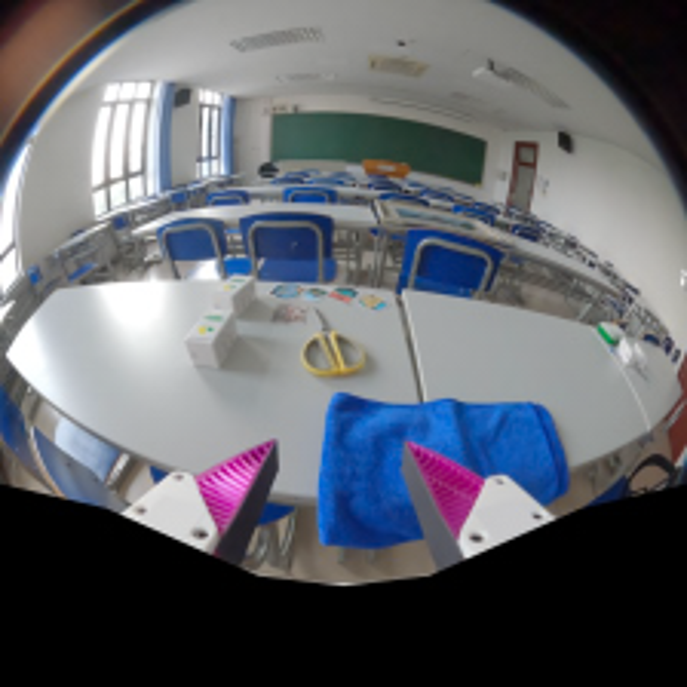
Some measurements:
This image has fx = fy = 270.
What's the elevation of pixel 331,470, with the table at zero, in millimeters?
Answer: 19 millimetres
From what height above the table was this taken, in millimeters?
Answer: 239 millimetres
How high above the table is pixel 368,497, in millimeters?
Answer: 15 millimetres
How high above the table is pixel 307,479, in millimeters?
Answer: 0 millimetres
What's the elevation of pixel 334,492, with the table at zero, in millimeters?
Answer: 19 millimetres
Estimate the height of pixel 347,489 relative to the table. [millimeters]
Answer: 16 millimetres
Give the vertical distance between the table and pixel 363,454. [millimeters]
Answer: 15 millimetres
